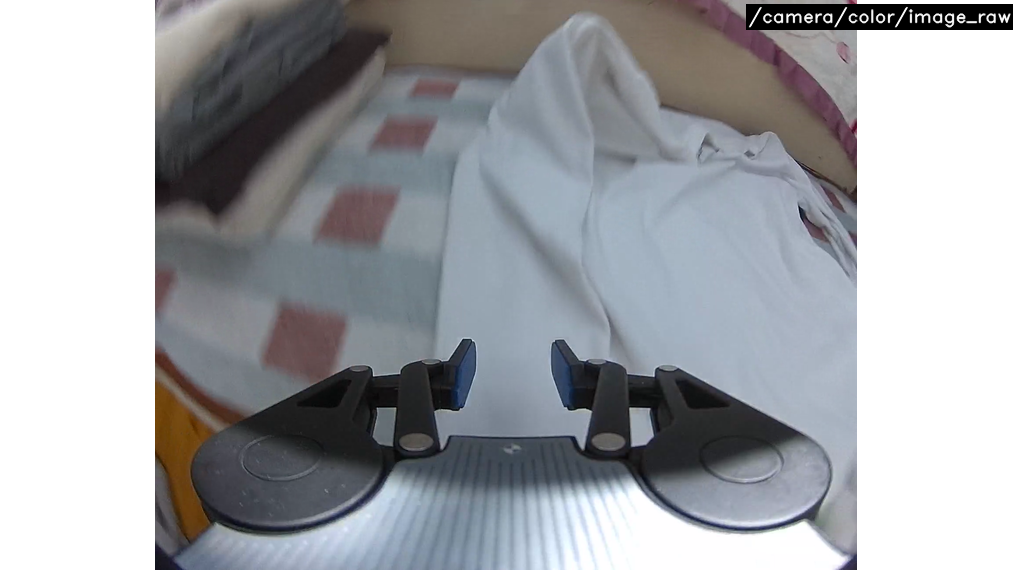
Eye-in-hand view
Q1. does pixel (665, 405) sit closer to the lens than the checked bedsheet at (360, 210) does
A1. Yes

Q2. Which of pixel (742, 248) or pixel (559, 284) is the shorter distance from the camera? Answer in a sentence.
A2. Of pixel (742, 248) and pixel (559, 284), the lower depth value goes to pixel (559, 284).

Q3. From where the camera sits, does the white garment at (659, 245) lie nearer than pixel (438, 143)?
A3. Yes

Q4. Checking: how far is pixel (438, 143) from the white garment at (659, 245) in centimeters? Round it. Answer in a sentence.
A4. The distance from pixel (438, 143) to the white garment at (659, 245) is 24 centimetres.

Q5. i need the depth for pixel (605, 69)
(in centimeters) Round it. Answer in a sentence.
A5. The photo places pixel (605, 69) at a depth of 25 centimetres.

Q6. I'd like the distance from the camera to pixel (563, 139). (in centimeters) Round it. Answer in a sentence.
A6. The estimated depth of pixel (563, 139) from the camera is 28 centimetres.

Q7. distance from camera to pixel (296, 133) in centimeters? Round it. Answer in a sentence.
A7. In camera coordinates, pixel (296, 133) has a depth of 25 centimetres.

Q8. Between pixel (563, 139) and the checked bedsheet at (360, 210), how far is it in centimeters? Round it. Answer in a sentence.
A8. Going straight from the checked bedsheet at (360, 210) to pixel (563, 139) covers 20 centimetres.

